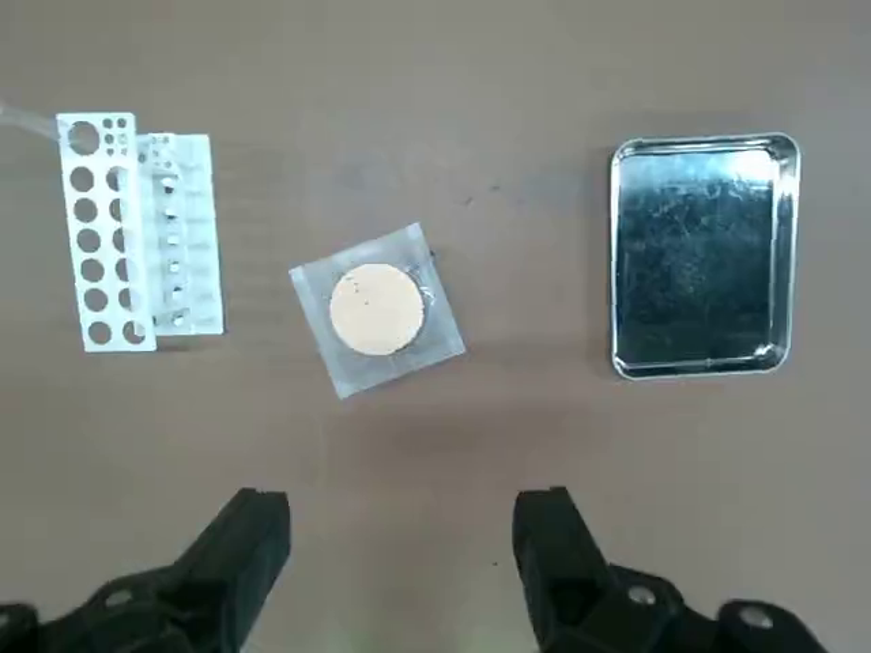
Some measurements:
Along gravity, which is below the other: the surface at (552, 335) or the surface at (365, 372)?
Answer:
surface at (552, 335)
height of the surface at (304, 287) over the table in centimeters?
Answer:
12.4
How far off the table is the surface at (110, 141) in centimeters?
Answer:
9.4
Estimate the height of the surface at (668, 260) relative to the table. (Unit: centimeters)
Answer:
0.0
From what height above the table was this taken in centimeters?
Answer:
59.7
